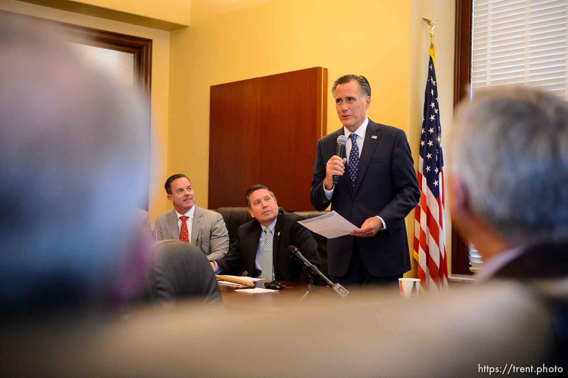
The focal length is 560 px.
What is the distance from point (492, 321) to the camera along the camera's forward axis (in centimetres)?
42

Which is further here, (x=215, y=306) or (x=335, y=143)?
(x=335, y=143)

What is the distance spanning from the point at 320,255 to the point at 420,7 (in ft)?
7.66

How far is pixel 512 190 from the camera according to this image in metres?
0.65

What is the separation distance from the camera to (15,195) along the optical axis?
416mm

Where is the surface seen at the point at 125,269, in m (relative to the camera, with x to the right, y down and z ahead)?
(-0.12, 0.06, 0.44)

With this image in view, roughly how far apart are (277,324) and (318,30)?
547 cm

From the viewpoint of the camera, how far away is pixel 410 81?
4.82 metres

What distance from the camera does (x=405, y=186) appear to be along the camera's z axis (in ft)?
11.0

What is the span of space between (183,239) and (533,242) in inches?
177

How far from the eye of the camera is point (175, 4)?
269 inches

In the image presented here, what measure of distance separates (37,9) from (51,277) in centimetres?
652

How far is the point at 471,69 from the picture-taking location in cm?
509

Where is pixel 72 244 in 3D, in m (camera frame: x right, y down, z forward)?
(-0.16, 0.04, 0.43)

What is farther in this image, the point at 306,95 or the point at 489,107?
the point at 306,95

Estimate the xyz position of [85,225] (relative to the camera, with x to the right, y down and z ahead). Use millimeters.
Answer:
(-154, 29, 437)

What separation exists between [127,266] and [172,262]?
2.57 feet

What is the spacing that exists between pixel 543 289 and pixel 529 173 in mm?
231

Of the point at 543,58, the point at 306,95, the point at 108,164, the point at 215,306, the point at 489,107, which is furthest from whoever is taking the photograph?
the point at 306,95

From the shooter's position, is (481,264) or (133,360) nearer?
(133,360)

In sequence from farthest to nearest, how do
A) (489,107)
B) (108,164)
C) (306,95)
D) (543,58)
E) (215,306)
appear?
1. (306,95)
2. (543,58)
3. (215,306)
4. (489,107)
5. (108,164)

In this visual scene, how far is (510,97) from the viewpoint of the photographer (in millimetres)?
689

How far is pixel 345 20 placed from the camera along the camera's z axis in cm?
534
